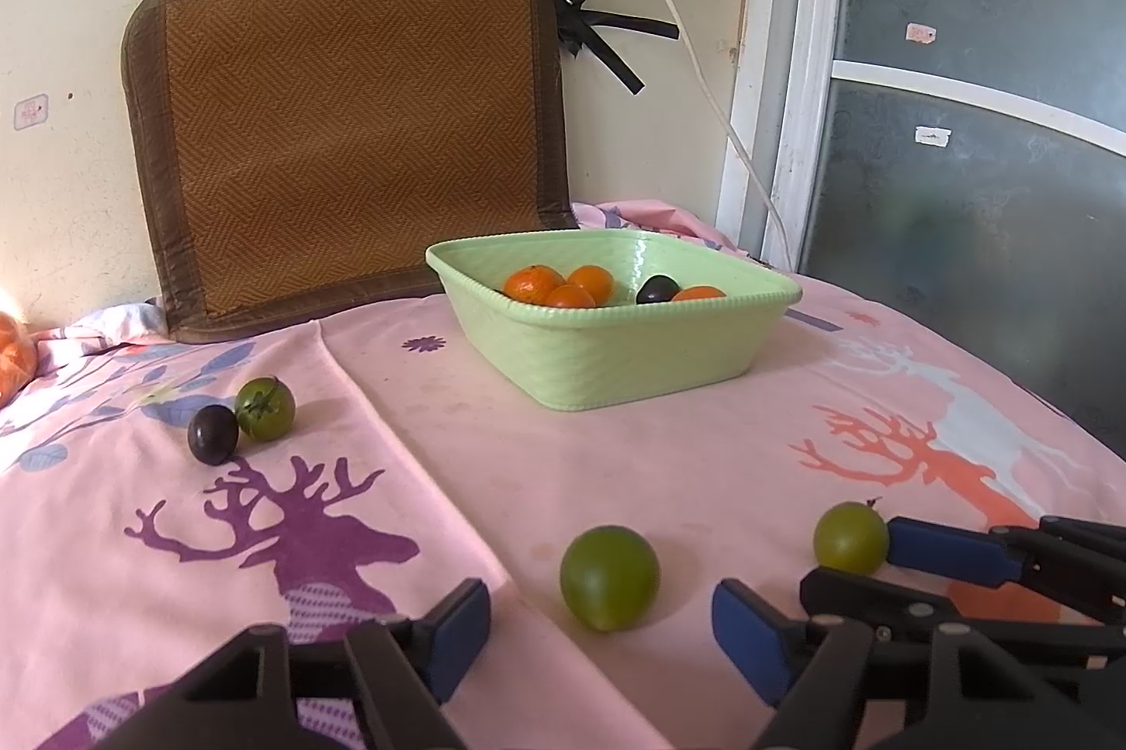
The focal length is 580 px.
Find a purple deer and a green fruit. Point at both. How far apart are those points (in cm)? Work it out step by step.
Purple deer: at (317, 552), depth ≈ 17.2 cm
Green fruit: at (610, 569), depth ≈ 15.2 cm
Difference across the image ≈ 9.7 cm
Depth difference = 17.2 - 15.2 = 2.0 cm
Straight-line distance = √(difference across the image² + depth difference²) = √(9.7² + 2.0²) = 9.9 cm
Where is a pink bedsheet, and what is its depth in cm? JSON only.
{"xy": [122, 555], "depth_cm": 15.2}
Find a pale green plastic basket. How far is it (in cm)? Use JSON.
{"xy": [576, 359], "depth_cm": 23.7}
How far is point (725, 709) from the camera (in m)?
0.141
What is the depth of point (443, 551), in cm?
17.9
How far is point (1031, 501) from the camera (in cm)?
24.4
